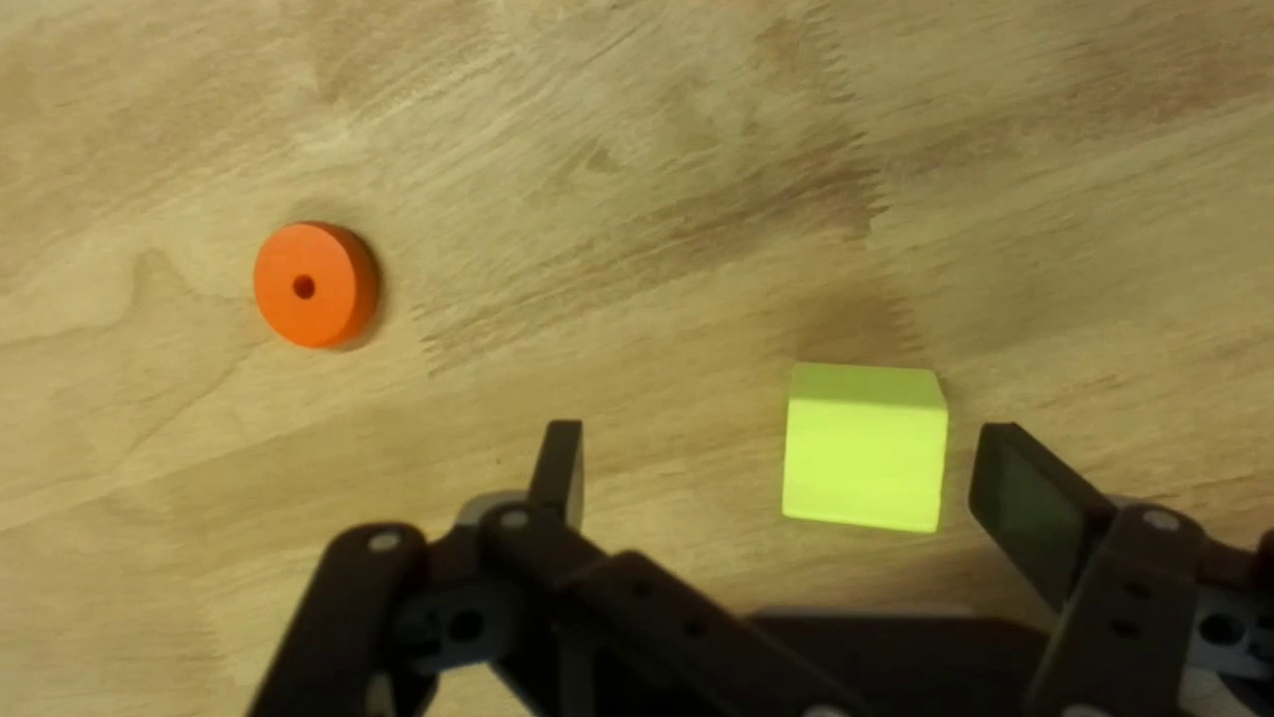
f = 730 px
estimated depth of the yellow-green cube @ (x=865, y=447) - 16 centimetres
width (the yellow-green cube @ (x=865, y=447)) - 3 centimetres
